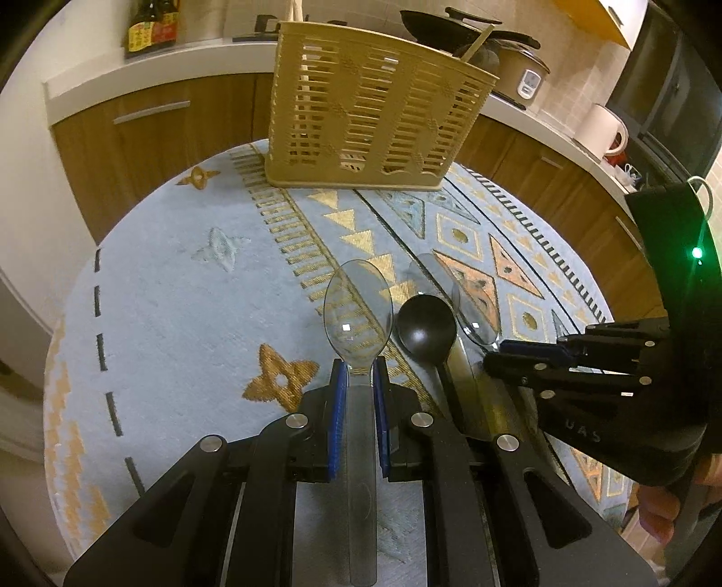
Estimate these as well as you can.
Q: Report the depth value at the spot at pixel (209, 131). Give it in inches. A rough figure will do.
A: Roughly 14 in from the viewpoint.
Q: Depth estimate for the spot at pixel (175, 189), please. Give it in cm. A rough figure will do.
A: Looks like 20 cm.
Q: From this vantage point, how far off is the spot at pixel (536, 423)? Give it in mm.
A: 158 mm, roughly.
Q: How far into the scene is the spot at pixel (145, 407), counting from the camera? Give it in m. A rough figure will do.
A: That's 0.11 m.
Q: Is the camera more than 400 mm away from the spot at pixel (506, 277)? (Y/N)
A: N
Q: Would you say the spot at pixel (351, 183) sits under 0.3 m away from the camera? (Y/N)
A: Y
